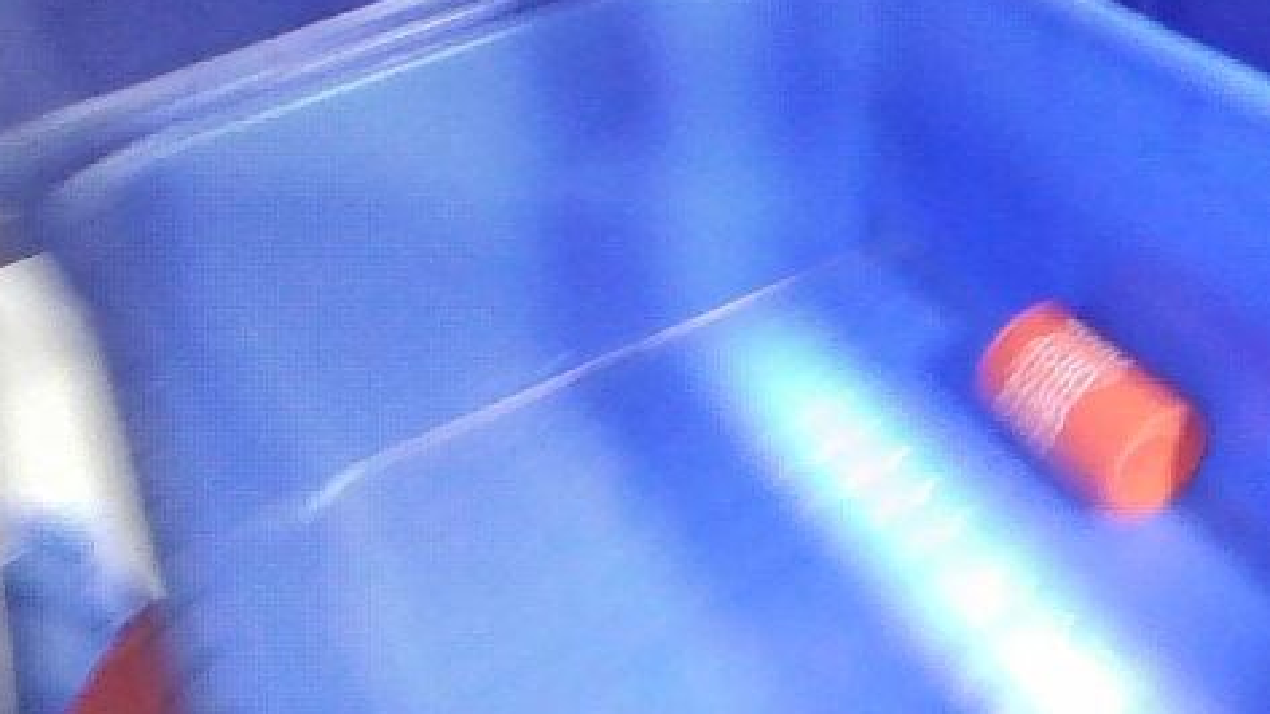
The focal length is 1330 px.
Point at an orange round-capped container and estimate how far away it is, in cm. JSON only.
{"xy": [1080, 403], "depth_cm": 46.2}
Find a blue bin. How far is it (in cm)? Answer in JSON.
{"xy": [543, 344], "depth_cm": 53.0}
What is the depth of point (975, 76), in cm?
50.3
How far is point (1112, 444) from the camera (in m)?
0.45
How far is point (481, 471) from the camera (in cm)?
51.0
